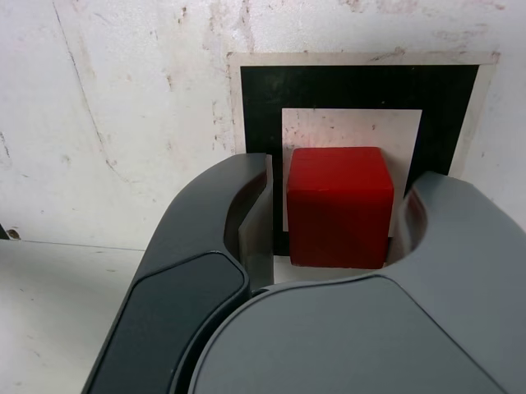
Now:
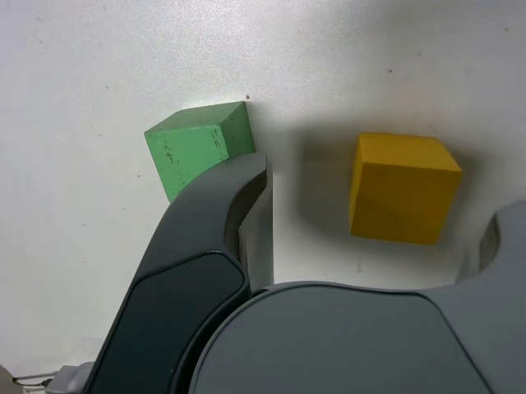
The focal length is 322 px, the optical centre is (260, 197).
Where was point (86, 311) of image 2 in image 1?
out of view
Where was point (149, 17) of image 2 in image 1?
out of view
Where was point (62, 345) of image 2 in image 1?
out of view
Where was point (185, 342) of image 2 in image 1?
on the gripper
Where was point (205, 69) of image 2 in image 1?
out of view
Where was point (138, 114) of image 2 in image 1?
out of view
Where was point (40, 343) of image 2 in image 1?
out of view
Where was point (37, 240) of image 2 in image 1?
out of view
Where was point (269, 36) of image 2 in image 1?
out of view
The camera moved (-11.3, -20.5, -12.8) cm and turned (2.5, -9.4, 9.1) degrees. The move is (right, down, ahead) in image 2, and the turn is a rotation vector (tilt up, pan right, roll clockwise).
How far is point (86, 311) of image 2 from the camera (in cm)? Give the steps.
Match in image 1: out of view, so can't triangulate
Depth by eye ≈ 30.8 cm
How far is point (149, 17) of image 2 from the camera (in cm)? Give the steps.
Match in image 1: out of view, so can't triangulate
Depth by eye ≈ 15.6 cm
